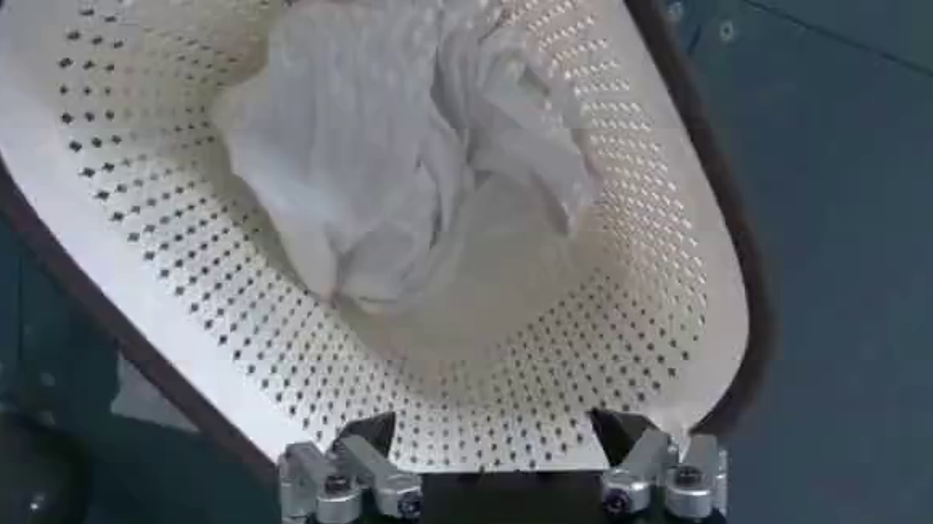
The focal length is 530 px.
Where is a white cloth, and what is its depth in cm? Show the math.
Pixel: (401, 142)
Opposite edges: (261, 200), (539, 65)
Apparent span = sqrt((539 - 261)**2 + (200 - 65)**2) = 309 px
Actual span ~ 18.6 cm
Distance from the camera = focal length * actual span / apparent span = 530 * 18.6 / 309 = 31.9 cm
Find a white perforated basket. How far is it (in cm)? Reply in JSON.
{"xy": [600, 323], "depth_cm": 37.3}
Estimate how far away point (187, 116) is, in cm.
31.1
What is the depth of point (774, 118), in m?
0.453
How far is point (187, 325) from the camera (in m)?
0.272
